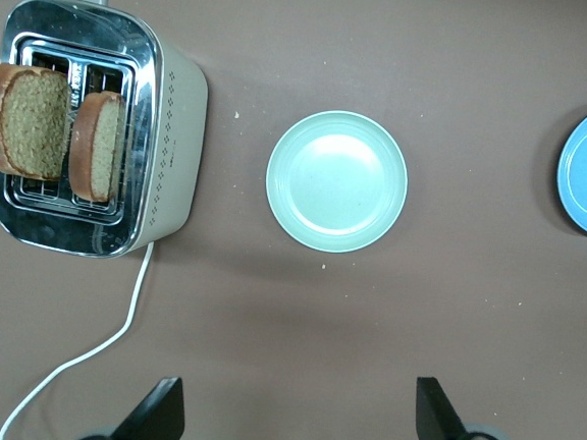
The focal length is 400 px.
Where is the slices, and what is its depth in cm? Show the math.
Location: (59, 129)
Opposite edges: (33, 66), (33, 178)
Apparent size = 178 - 66 = 112 px
Actual size ~ 10.4 cm
Distance from the camera = focal length * actual size / apparent size = 400 * 10.4 / 112 = 37.1 cm
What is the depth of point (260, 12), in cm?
53.9
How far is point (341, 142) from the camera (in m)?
0.563
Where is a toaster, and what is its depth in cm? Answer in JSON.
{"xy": [172, 141], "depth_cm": 44.4}
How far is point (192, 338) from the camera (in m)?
0.619
